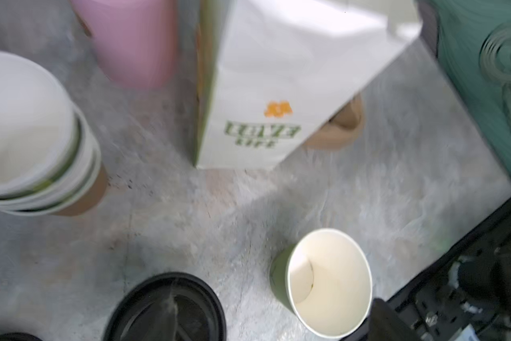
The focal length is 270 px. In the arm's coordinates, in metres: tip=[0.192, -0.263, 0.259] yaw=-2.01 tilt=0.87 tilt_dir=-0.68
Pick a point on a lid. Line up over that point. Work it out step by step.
Lid: at (200, 335)
Going straight down, the gripper lands at: (209, 281)
Offset right in the picture ~ -0.014 m
Offset up in the picture ~ -0.030 m
Picture right, in the arm's axes = (cos(yaw), sin(yaw)) = (cos(-2.01), sin(-2.01)) = (-0.425, -0.905)
Picture up, in the arm's axes = (-sin(yaw), cos(yaw)) = (0.905, -0.425)
Move = offset right * picture right + offset up * picture up = -0.014 * (-0.425, -0.905) + (-0.030) * (0.905, -0.425) = (-0.021, 0.025) m
Target = tip + move = (0.192, -0.263) + (-0.021, 0.025) = (0.171, -0.238) m
Distance to move = sqrt((-0.021)**2 + 0.025**2) = 0.033 m
Lined up before the move (within 0.02 m)? 0.033 >= 0.02, so no
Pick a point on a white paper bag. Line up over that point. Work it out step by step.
White paper bag: at (309, 18)
Going straight down, the gripper lands at: (209, 281)
Offset right in the picture ~ 0.022 m
Offset up in the picture ~ 0.127 m
Picture right, in the arm's axes = (cos(yaw), sin(yaw)) = (cos(-2.01), sin(-2.01)) = (-0.425, -0.905)
Picture up, in the arm's axes = (-sin(yaw), cos(yaw)) = (0.905, -0.425)
Move = offset right * picture right + offset up * picture up = 0.022 * (-0.425, -0.905) + 0.127 * (0.905, -0.425) = (0.106, -0.074) m
Target = tip + move = (0.192, -0.263) + (0.106, -0.074) = (0.298, -0.337) m
Distance to move = sqrt(0.106**2 + (-0.074)**2) = 0.129 m
Lined up before the move (within 0.02 m)? 0.129 >= 0.02, so no
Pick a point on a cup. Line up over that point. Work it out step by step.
Cup: at (320, 275)
Going straight down, the gripper lands at: (209, 281)
Offset right in the picture ~ 0.136 m
Offset up in the picture ~ 0.004 m
Picture right, in the arm's axes = (cos(yaw), sin(yaw)) = (cos(-2.01), sin(-2.01)) = (-0.425, -0.905)
Picture up, in the arm's axes = (-sin(yaw), cos(yaw)) = (0.905, -0.425)
Move = offset right * picture right + offset up * picture up = 0.136 * (-0.425, -0.905) + 0.004 * (0.905, -0.425) = (-0.054, -0.125) m
Target = tip + move = (0.192, -0.263) + (-0.054, -0.125) = (0.138, -0.388) m
Distance to move = sqrt((-0.054)**2 + (-0.125)**2) = 0.136 m
Lined up before the move (within 0.02 m)? 0.136 >= 0.02, so no
